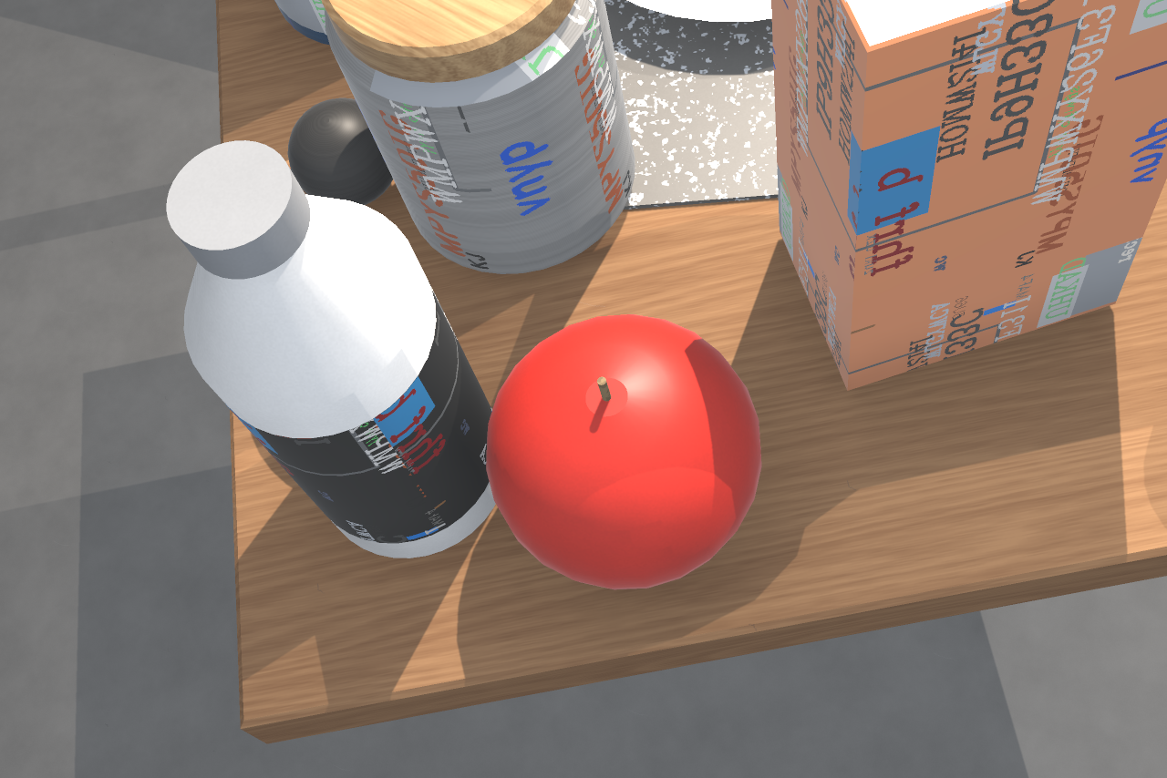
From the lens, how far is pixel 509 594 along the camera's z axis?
43.5cm

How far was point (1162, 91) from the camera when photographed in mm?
341

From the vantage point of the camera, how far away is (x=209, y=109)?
147.2 cm

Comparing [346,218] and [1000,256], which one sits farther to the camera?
[1000,256]

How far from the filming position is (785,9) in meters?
0.36

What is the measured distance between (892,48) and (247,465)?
0.890 ft

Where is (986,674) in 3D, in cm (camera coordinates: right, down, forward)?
(32.3, 22.9, 109.4)

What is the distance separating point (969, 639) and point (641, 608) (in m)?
0.76

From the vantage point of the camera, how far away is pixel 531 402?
38.3 cm

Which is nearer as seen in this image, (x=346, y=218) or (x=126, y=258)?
(x=346, y=218)

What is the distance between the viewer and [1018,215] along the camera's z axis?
0.38 metres

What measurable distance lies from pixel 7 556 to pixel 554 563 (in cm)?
103.1

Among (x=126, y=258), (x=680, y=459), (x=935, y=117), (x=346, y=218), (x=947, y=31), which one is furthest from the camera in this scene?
(x=126, y=258)

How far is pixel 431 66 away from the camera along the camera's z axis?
382 mm

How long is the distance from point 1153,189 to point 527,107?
0.591 feet

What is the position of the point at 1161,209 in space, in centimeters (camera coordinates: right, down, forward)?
(19.5, -6.1, 46.0)

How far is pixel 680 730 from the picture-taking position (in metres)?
1.11

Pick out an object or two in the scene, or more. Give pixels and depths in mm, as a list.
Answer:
- ball [337, 154]: 477 mm
